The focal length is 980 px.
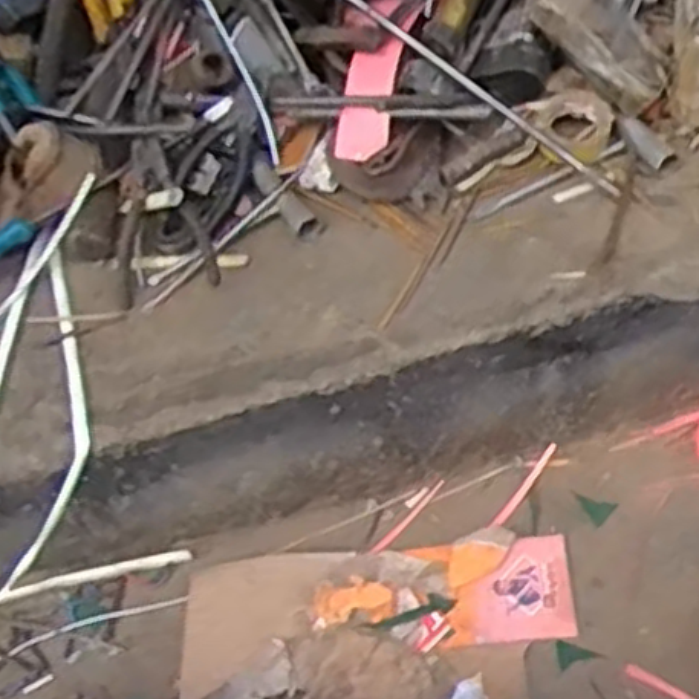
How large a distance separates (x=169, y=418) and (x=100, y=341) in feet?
0.37

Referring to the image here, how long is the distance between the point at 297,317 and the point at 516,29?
32.2 centimetres

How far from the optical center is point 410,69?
2.735ft

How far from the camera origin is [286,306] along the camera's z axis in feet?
2.63

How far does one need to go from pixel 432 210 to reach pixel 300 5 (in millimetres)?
300

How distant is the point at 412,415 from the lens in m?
0.81

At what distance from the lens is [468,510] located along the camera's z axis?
871 mm

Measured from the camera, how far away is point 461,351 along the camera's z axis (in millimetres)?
764

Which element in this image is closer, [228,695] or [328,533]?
[228,695]

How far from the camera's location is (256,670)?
0.79 metres

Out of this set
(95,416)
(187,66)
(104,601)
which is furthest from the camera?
(187,66)

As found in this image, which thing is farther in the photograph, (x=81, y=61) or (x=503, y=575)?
(x=81, y=61)

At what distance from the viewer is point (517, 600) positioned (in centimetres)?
79.2

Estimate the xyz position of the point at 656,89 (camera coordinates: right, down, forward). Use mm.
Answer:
(265, -223, 828)

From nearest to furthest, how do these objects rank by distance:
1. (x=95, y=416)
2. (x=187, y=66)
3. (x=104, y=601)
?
(x=95, y=416)
(x=104, y=601)
(x=187, y=66)

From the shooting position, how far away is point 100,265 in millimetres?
885

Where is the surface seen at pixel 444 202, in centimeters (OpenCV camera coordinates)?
(8.4, -12.4, 84.2)

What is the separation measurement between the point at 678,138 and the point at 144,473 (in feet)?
1.75

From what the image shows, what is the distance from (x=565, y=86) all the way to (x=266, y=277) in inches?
12.37

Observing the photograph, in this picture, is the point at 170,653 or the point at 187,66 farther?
the point at 187,66

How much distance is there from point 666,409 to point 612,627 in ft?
0.71

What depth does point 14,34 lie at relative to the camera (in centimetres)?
107.8

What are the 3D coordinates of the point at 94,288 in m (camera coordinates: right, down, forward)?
(-0.211, -0.049, 0.872)
